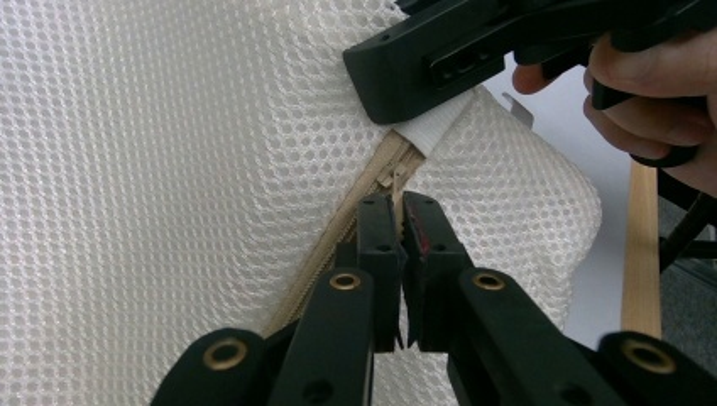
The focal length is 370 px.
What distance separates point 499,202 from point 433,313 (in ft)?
0.236

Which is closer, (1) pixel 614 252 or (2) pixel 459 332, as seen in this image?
(2) pixel 459 332

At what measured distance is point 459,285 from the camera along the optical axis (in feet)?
0.226

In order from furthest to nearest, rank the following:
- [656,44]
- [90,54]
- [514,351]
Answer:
1. [90,54]
2. [656,44]
3. [514,351]

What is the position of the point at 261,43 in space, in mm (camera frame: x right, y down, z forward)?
(-32, -53, 121)

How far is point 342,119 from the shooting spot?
0.409ft

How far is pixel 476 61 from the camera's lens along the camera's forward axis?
10.9cm

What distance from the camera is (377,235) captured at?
8.3cm

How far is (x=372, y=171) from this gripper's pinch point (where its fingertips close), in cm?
2.3

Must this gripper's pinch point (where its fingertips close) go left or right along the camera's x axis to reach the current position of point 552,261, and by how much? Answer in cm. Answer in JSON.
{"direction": "right", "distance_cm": 6.0}

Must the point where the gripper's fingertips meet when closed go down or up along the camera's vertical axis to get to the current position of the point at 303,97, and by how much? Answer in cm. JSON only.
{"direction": "up", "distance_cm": 4.3}

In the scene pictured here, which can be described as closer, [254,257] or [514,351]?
[514,351]

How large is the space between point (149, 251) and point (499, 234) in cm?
13.3

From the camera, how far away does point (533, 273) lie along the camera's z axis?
132mm

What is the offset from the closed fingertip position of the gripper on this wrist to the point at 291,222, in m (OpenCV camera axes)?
(-0.033, -0.001, 0.017)

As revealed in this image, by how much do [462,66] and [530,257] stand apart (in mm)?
72

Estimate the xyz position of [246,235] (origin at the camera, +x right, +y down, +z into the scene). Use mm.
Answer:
(-41, 12, 132)

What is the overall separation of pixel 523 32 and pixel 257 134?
0.292 feet

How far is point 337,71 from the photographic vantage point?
0.121 meters

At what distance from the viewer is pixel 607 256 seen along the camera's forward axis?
0.212 metres

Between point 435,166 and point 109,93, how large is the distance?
0.127 metres

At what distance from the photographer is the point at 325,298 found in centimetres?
6.6

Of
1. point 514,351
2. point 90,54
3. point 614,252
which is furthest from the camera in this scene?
point 614,252

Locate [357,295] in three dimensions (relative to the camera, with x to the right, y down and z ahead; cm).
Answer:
(0.0, 1.7, 6.7)

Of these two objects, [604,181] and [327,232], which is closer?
[327,232]

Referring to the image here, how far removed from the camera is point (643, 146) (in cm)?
15.2

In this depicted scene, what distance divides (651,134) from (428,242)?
0.125 meters
